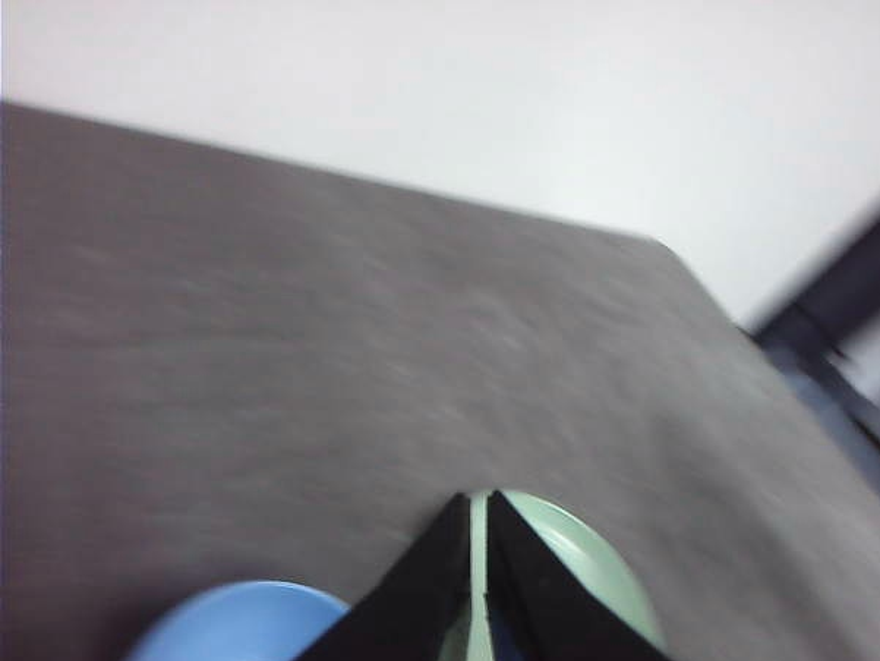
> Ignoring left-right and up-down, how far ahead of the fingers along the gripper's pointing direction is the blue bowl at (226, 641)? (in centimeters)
17.6 centimeters
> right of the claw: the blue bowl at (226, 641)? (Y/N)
N
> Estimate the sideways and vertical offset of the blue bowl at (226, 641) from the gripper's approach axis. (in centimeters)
13.7 centimeters to the left, then 19.9 centimeters down
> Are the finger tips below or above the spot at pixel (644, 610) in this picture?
above
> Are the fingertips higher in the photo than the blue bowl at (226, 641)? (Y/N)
Y
